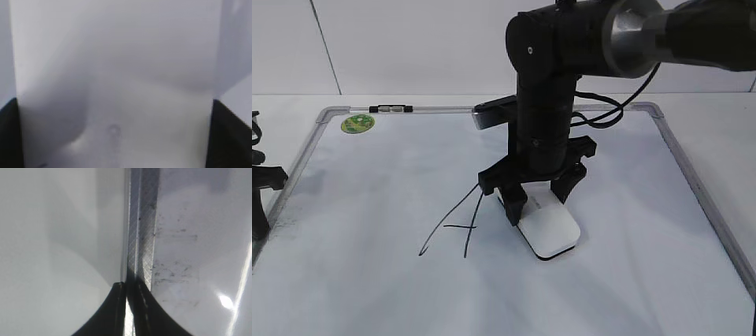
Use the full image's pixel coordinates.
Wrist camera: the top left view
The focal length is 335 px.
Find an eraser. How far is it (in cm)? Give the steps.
Location: (115, 54)
Edge pixels: (16, 79), (213, 79)
Span in pixels = 213 - 16 = 197 px
True span ≈ 6.1 cm
Depth = focal length · true span / span in pixels = 335 · 6.1 / 197 = 10.4 cm
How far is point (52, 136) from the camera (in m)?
0.110
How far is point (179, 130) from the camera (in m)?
0.109
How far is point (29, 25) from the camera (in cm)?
10.1
